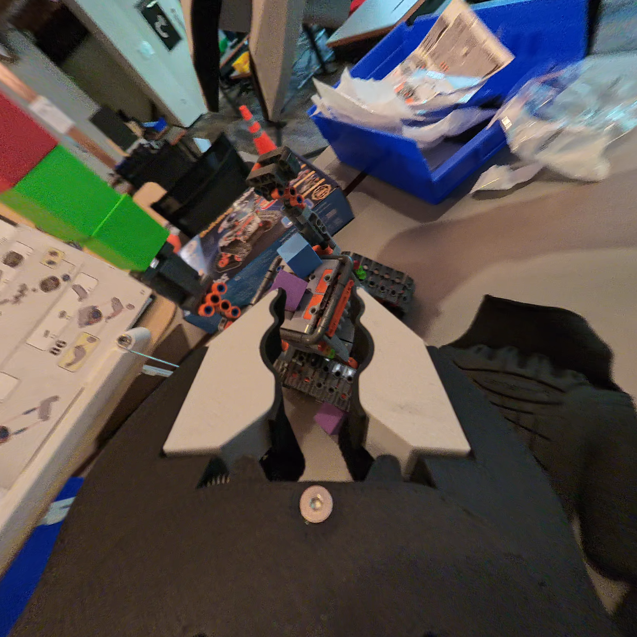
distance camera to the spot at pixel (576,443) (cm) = 16.9
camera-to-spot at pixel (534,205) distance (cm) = 29.0
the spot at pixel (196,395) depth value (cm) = 7.5
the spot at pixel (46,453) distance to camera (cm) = 20.0
